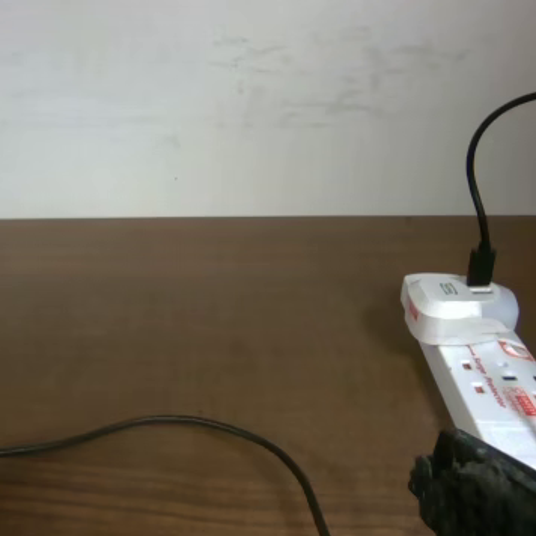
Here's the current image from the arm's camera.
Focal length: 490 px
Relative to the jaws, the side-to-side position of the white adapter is 18cm to the right.
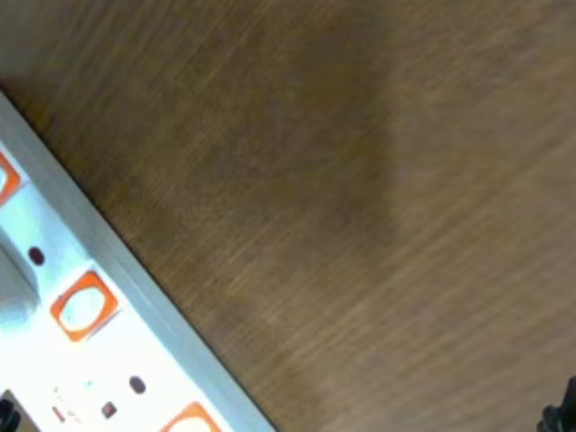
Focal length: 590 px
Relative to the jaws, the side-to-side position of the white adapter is 8cm to the left.
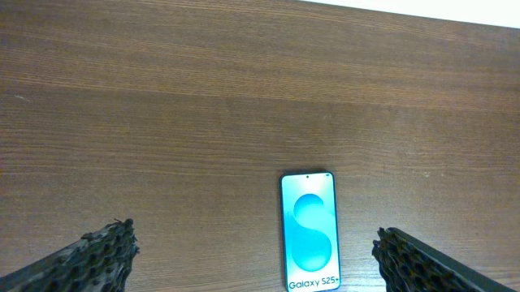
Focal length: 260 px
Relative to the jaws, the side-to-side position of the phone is 7cm to the right.
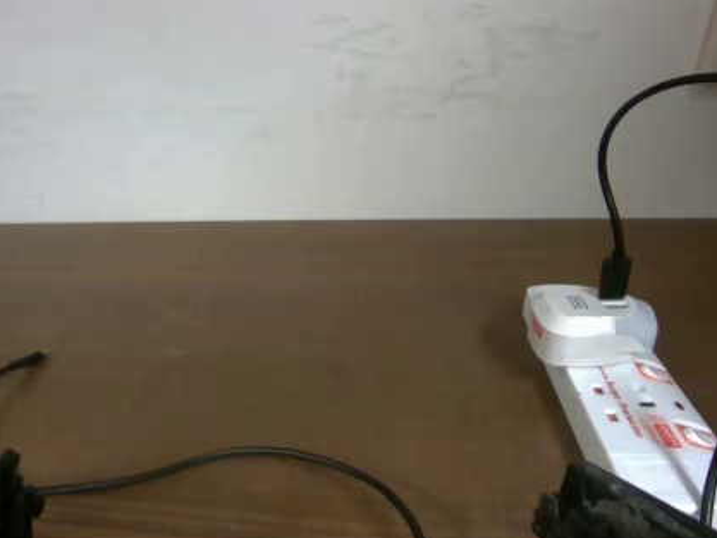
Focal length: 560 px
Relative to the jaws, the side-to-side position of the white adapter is 18cm to the right.
